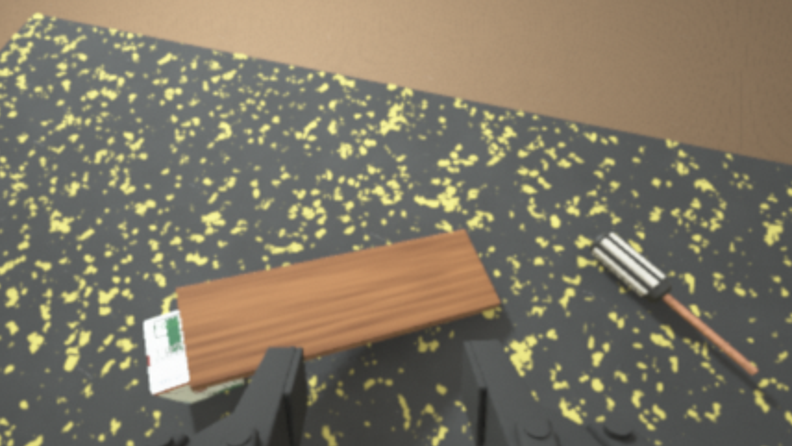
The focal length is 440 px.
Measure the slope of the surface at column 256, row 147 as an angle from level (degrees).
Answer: 0 degrees
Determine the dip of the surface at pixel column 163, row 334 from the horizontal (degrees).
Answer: 0 degrees
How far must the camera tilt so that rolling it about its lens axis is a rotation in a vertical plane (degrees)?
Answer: 61 degrees
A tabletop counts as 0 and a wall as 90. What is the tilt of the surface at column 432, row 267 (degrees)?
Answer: 15 degrees
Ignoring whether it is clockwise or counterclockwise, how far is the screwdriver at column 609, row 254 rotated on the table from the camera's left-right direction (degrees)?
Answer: 50 degrees
